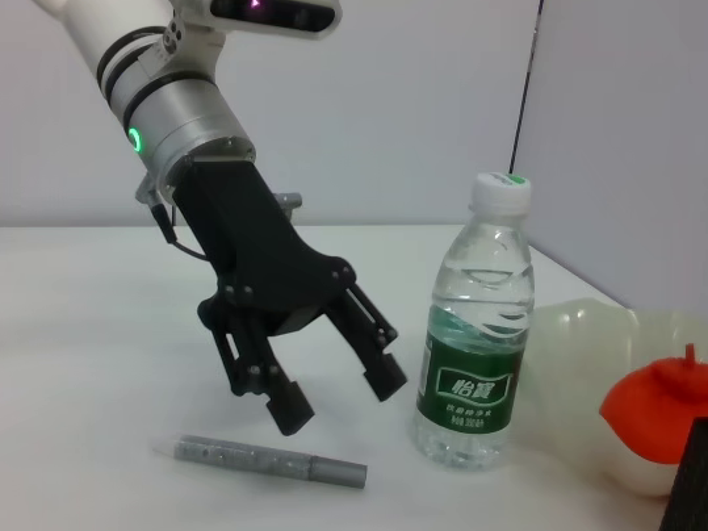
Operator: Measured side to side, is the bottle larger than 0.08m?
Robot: No
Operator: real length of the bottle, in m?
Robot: 0.178m
